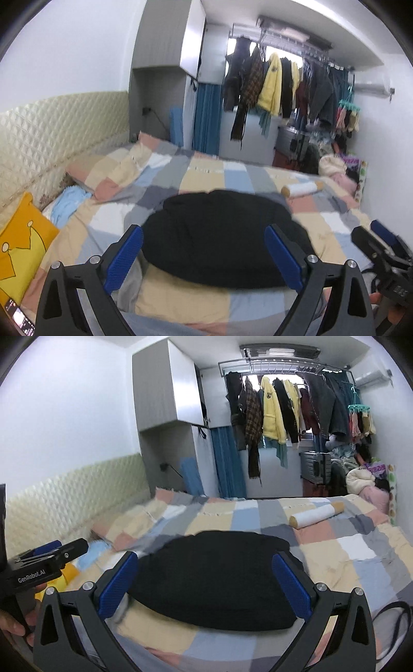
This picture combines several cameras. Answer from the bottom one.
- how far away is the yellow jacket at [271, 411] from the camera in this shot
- 119.6 centimeters
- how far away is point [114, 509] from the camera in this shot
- 113.2 centimeters
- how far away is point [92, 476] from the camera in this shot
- 94.0 centimeters
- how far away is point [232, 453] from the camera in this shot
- 232.8 centimeters
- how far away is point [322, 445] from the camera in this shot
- 176.4 centimeters
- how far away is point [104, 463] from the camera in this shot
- 104.7 centimeters
